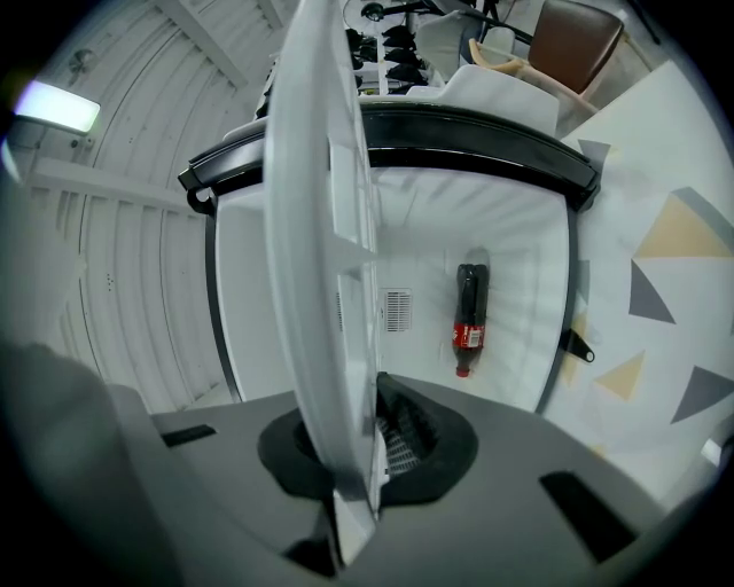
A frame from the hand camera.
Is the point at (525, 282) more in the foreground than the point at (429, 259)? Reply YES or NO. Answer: YES
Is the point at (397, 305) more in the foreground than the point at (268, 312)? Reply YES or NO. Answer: NO
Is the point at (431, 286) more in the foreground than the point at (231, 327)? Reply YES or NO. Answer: NO
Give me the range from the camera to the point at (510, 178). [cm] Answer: 12.5 centimetres
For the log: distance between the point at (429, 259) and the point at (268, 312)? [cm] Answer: 30.7 centimetres
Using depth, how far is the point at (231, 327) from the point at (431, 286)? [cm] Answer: 34.6 centimetres
